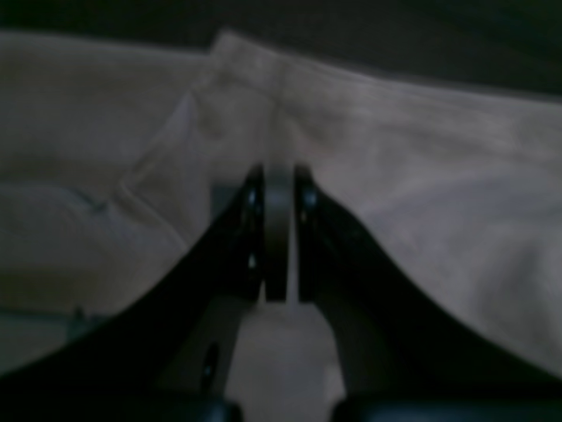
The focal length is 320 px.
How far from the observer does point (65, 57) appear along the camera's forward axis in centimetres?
13.4

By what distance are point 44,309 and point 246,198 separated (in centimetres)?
12.9

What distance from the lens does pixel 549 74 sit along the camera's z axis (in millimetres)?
137

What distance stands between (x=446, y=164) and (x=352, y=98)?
5.3cm

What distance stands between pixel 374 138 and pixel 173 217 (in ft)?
0.317

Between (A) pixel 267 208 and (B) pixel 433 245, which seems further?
(B) pixel 433 245

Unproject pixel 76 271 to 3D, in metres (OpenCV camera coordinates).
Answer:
(-0.095, 0.028, 0.150)

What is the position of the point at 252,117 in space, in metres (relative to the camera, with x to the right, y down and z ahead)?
(-0.012, -0.040, 0.138)

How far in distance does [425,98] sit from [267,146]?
0.235 ft

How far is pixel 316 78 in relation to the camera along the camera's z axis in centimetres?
13.5

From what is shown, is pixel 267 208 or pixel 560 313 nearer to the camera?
pixel 267 208

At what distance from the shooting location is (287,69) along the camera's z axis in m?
0.135

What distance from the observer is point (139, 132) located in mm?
139

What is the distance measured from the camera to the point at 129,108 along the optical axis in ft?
0.451

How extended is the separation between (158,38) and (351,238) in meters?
0.116

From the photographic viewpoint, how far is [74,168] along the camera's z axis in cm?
14.2

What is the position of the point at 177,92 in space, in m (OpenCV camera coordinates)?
(-0.044, -0.050, 0.136)

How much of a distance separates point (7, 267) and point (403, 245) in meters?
0.185

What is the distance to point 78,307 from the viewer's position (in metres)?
0.153

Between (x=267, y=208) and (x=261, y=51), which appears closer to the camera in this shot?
(x=267, y=208)

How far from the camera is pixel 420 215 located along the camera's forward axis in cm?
14.9
